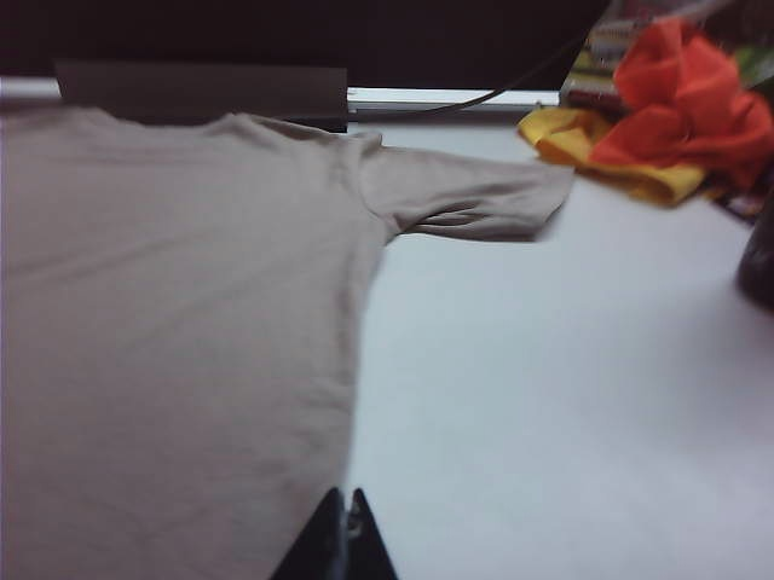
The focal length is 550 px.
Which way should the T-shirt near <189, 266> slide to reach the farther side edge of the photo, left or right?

right

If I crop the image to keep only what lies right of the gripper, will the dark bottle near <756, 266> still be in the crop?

yes

